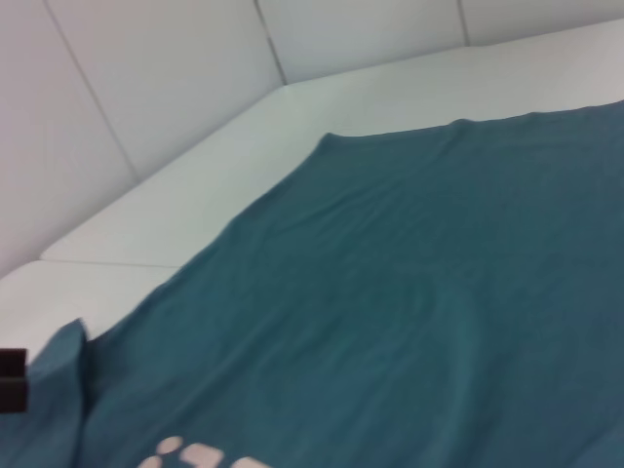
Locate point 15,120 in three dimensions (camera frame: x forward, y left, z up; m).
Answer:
(0.811, 0.411, 0.158)

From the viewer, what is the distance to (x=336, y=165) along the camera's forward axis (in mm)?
688

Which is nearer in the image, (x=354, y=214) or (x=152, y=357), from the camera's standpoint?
(x=152, y=357)

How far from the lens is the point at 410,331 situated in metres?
0.38

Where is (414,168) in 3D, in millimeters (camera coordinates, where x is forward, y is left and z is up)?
(602, -99, 70)

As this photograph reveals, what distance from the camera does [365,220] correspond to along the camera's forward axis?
542mm

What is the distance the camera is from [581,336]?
32.7cm

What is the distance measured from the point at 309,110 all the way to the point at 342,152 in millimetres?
263

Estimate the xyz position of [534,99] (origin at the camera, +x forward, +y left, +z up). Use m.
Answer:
(0.651, -0.237, 0.149)

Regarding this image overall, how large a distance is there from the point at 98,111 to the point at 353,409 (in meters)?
0.72

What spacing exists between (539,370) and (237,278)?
291mm

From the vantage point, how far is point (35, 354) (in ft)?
1.82

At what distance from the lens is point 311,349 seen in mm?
405

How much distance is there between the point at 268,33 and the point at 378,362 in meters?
0.91

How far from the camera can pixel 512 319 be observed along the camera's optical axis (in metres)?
0.36

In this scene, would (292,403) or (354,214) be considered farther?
(354,214)

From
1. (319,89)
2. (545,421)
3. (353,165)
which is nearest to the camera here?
(545,421)

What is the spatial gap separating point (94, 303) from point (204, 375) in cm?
24.2

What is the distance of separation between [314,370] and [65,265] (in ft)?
1.57

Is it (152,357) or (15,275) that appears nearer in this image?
(152,357)

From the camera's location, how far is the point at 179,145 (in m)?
1.02

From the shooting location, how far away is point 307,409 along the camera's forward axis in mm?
355

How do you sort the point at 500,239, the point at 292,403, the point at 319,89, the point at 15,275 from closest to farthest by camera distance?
the point at 292,403, the point at 500,239, the point at 15,275, the point at 319,89
